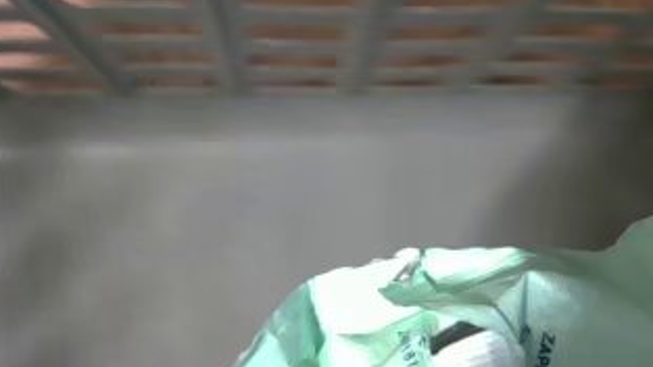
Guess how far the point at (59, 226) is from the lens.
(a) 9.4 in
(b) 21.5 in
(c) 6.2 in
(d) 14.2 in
a
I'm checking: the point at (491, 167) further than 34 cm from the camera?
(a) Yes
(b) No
b
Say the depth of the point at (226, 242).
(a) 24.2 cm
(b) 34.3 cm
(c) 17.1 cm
a
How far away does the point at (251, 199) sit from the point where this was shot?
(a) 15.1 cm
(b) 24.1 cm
b
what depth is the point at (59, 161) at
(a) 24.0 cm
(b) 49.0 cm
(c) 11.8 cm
a
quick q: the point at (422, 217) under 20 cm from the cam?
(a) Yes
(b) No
b
